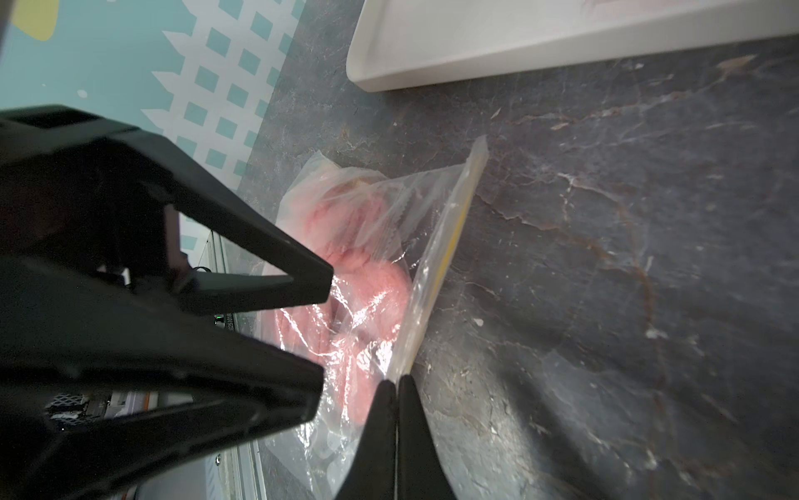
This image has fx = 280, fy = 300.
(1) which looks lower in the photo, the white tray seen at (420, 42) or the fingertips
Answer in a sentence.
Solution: In the photo, the fingertips appear lower than the white tray seen at (420, 42).
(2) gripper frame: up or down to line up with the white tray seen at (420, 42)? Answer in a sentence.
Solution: Move up.
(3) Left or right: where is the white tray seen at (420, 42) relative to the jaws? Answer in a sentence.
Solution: The answer is right.
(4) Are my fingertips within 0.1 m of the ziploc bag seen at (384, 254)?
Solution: Yes.
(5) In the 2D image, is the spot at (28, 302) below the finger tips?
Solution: No.
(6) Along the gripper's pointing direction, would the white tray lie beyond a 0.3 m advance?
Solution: No.
